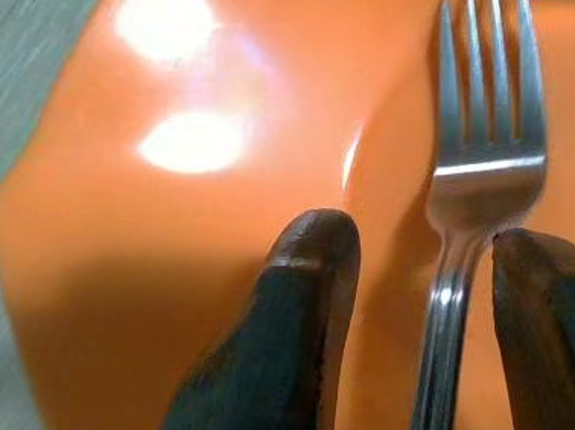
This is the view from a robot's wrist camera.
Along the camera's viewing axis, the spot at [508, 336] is 3 in out.
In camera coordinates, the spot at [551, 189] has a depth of 5 in.
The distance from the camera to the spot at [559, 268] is 3 in.
